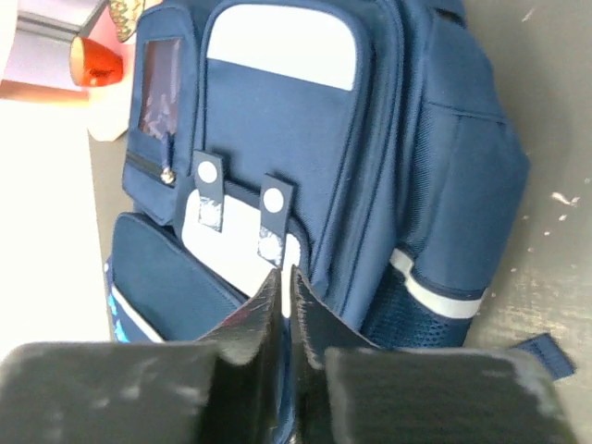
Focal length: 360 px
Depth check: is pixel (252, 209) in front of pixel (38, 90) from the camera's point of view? Yes
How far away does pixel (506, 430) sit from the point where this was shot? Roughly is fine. It's 3cm away.
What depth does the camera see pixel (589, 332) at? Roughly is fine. 20cm or so.
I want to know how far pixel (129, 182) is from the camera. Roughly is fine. Somewhere near 36cm.
